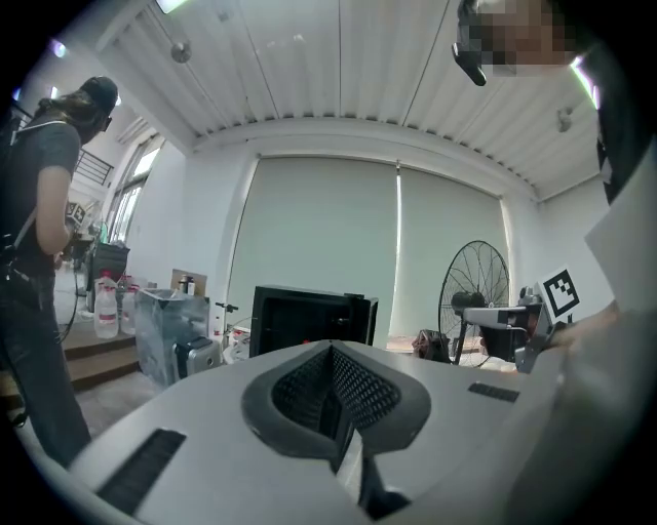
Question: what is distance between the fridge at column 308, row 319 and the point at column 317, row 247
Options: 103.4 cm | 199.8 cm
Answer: 103.4 cm

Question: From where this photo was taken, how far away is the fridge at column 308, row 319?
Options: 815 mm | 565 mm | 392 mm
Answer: 565 mm

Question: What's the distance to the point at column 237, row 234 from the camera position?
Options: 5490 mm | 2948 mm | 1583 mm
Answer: 1583 mm

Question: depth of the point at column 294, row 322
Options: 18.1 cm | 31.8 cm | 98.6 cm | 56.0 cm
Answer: 56.0 cm

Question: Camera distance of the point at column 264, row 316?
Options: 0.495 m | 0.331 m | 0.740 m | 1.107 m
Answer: 0.495 m

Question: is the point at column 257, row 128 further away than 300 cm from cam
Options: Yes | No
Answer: No

